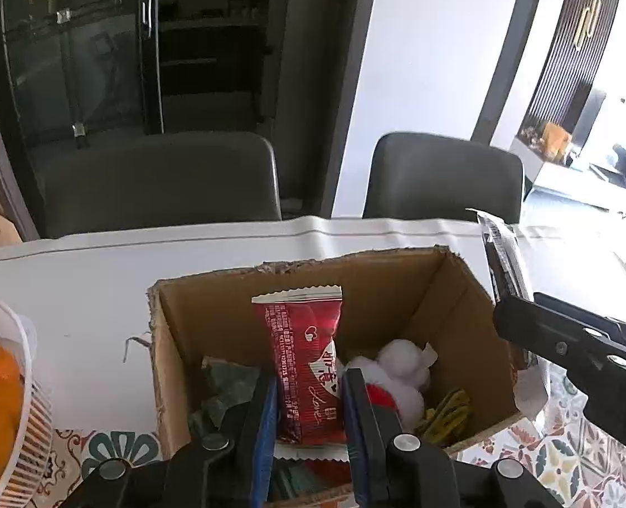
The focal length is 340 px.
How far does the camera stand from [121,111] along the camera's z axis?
44.56 inches

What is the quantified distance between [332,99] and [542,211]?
6.466 ft

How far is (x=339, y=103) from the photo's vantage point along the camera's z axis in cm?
122.3

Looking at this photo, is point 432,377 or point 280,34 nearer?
point 432,377

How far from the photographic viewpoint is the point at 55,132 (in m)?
1.086

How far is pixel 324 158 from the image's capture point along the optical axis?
1.466m

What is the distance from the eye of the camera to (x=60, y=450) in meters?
0.226

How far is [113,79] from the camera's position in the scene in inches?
40.53

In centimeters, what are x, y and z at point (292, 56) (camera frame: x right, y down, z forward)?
(-8.0, -83.0, 126.2)

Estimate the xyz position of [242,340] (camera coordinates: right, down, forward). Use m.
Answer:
(-0.059, 0.072, 0.276)

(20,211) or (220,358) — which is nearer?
(220,358)

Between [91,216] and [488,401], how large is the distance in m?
0.550

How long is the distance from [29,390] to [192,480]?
0.263 meters

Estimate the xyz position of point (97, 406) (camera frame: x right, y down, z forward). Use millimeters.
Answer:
(-219, 148, 271)

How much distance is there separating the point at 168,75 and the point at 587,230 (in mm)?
3105

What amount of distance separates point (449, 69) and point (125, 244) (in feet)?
4.319

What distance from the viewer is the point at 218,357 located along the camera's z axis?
284 mm

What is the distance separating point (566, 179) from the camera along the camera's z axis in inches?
84.50

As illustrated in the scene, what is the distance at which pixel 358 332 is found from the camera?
0.318m

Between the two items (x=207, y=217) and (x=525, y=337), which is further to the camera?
(x=207, y=217)

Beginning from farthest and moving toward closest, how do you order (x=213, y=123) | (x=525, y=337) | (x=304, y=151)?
(x=213, y=123) > (x=304, y=151) > (x=525, y=337)

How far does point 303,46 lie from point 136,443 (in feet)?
4.692

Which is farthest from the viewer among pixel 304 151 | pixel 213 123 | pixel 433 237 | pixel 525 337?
pixel 213 123
